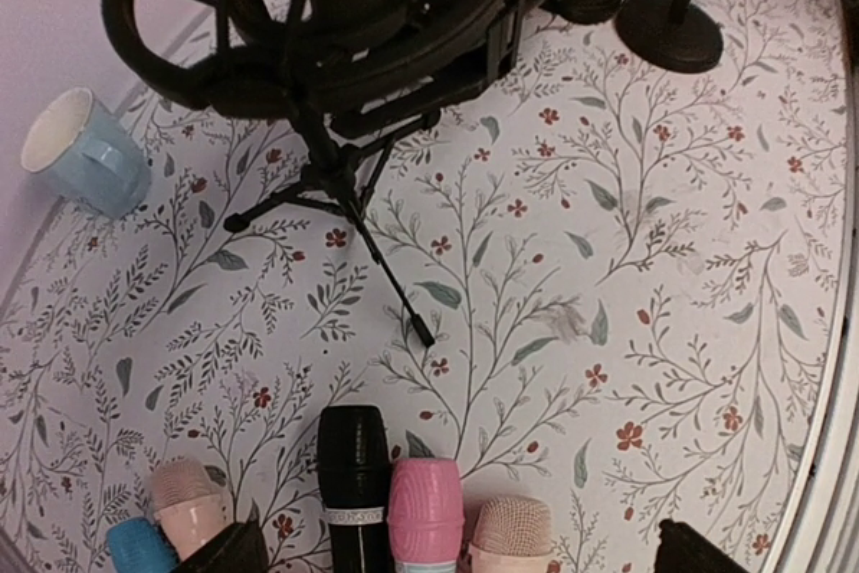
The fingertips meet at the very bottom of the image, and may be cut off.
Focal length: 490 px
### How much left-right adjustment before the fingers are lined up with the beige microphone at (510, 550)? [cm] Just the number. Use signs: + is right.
2.8

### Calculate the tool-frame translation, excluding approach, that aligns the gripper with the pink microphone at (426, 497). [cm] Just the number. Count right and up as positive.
[-1.7, -11.8]

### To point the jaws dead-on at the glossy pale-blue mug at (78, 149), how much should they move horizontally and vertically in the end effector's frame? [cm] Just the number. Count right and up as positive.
[-28.6, 7.4]

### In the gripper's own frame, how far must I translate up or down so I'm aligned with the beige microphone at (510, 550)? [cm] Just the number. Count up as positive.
-13.5

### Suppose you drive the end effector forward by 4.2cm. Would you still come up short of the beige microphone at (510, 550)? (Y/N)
Y.

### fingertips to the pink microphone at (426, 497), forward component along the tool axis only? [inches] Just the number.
4.9

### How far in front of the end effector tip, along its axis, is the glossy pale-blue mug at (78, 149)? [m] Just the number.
0.242

